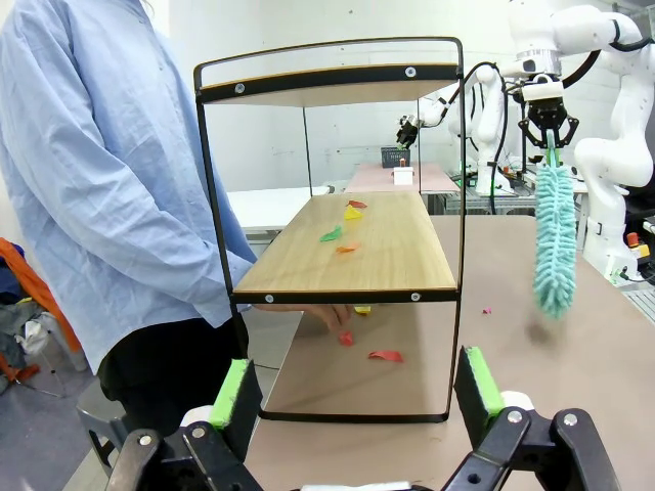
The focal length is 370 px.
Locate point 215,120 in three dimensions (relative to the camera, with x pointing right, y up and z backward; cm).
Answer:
(-80.3, 96.7, -226.0)

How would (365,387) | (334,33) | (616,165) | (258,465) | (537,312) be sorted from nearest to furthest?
(258,465), (365,387), (537,312), (616,165), (334,33)

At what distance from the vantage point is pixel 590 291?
22.48 inches

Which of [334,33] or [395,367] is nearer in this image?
[395,367]

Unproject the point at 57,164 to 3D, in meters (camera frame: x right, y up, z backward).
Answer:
(-0.277, 0.100, -0.287)

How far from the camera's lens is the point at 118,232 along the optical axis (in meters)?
0.328

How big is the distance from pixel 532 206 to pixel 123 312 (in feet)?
6.584

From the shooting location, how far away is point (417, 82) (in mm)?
244

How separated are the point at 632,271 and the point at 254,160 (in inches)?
108.87

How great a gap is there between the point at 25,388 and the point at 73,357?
45.8cm

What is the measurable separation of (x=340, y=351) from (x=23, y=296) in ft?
6.929

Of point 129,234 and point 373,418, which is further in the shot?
point 373,418

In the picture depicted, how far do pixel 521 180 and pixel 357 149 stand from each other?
167.8 centimetres

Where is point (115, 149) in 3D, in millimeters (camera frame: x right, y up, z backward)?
(-259, 135, -368)

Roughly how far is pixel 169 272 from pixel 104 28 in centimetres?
34.0

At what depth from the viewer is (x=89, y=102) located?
33.1 cm

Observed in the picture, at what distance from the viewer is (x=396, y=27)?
287.1 cm

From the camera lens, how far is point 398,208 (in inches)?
21.06

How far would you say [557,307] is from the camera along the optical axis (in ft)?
1.423

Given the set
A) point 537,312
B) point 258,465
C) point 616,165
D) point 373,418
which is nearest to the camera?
point 258,465

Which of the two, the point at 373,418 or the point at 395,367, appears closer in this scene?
the point at 373,418

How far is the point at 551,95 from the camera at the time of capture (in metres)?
0.483

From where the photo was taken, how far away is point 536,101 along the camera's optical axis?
1.777ft
